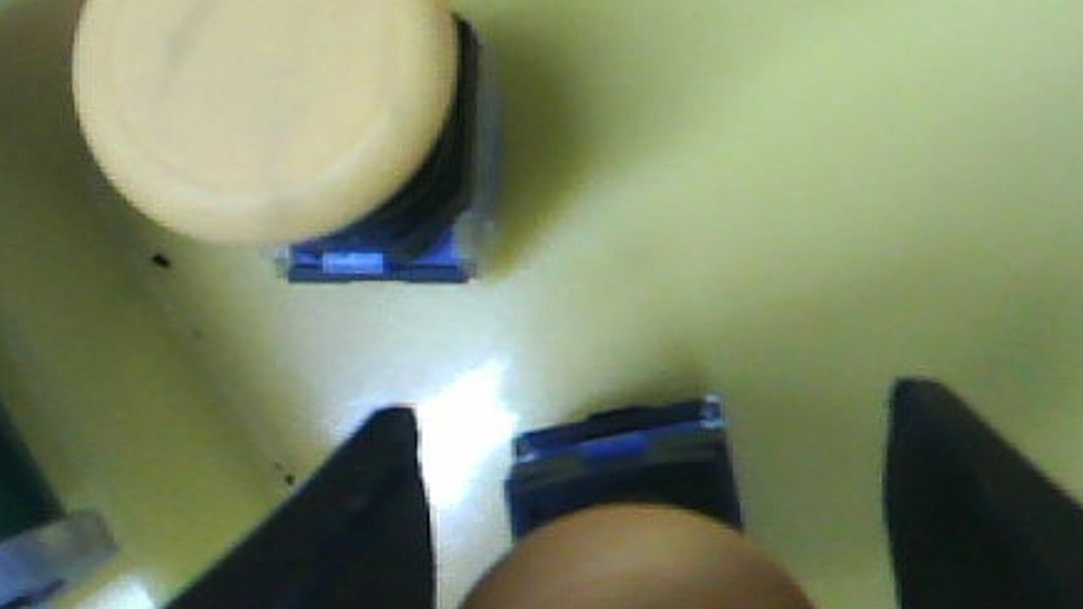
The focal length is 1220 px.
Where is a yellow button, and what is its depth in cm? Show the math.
Position in the image: (264, 45)
Edge pixels: (73, 62), (455, 62)
Size in pixels = 455 - 73 = 382 px
Physical size ≈ 3.9 cm
Distance from the camera = focal length × physical size / size in pixels = 1220 × 3.9 / 382 = 12.5 cm
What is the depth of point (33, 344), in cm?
16.4
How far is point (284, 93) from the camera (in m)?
0.126
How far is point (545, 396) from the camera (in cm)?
19.4
